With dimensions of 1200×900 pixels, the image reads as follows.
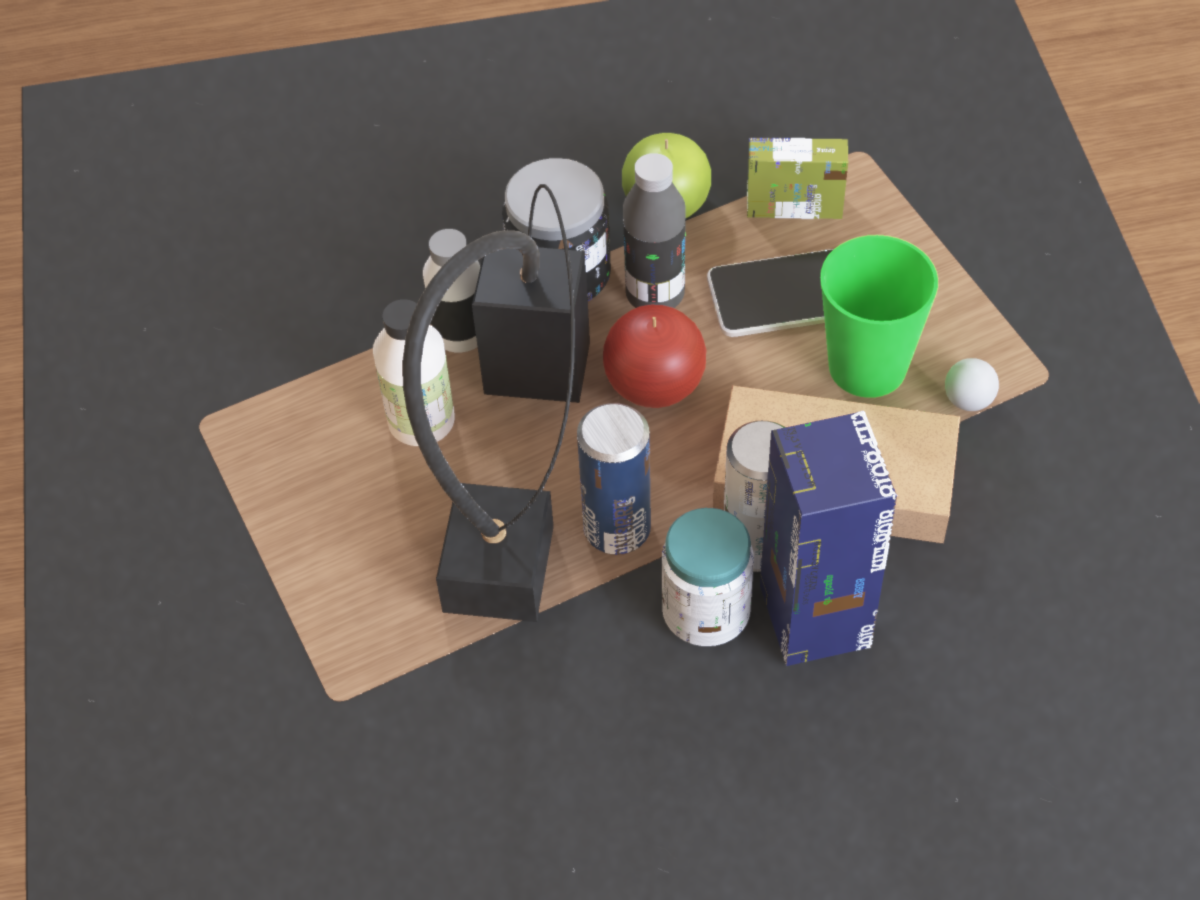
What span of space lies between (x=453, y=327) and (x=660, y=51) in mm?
404

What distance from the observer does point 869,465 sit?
1.27 meters

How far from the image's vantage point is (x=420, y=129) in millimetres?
1757

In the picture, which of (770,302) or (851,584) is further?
(770,302)

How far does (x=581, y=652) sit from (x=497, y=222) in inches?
17.45

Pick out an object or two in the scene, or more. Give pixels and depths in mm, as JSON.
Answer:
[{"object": "bottle", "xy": [431, 375], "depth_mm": 1482}]

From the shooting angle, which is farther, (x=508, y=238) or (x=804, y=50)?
(x=804, y=50)

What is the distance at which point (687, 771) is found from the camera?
4.506ft

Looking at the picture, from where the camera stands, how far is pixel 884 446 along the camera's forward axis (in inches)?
58.43

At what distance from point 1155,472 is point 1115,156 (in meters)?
1.55

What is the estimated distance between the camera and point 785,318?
160.2 cm

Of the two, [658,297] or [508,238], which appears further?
[658,297]

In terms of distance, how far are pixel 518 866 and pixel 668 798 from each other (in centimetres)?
11.8

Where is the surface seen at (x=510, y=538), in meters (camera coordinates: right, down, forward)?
(-0.067, 0.067, 1.429)

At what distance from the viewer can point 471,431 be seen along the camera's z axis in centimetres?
155.4

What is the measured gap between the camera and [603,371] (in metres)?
1.59

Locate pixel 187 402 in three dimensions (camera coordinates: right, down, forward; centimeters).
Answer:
(-34.3, -4.0, 158.2)

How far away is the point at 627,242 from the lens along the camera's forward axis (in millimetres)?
1566
